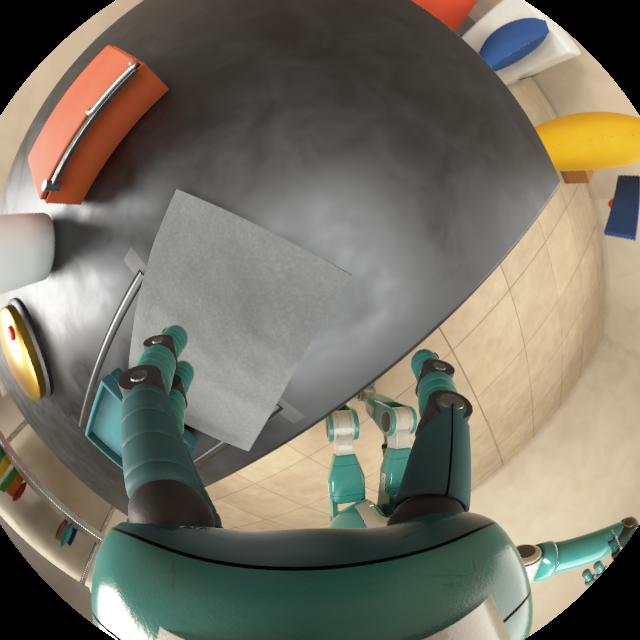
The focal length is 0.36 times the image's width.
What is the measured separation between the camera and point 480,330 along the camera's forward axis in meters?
1.11

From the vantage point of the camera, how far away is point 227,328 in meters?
0.18

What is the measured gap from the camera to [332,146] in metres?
0.14

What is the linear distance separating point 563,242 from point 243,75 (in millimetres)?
2189

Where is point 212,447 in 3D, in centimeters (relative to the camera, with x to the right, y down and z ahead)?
(-13.0, 15.4, 22.6)

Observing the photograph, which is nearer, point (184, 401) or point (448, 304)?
point (184, 401)

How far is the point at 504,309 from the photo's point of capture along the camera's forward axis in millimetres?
1088

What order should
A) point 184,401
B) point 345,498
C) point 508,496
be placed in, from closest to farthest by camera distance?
point 184,401
point 345,498
point 508,496

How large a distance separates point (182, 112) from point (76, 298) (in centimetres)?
22.7

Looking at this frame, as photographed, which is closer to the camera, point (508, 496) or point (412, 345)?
point (412, 345)

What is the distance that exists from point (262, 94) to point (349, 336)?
0.23 m

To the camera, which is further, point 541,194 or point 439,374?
point 541,194

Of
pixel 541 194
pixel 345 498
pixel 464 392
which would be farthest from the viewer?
pixel 464 392

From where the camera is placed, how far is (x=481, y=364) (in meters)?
1.20

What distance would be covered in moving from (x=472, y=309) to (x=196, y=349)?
1.30m

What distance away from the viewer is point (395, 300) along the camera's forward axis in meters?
0.19

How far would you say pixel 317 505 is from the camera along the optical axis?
5.075ft

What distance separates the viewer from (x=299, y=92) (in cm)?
12.3

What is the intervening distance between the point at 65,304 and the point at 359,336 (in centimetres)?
34.9

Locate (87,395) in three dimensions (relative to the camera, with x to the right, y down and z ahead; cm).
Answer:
(-32.9, 10.7, 19.1)

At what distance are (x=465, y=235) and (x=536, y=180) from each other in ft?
0.54

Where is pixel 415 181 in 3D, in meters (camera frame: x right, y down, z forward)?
(0.080, -0.116, 0.155)

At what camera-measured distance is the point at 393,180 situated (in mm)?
155
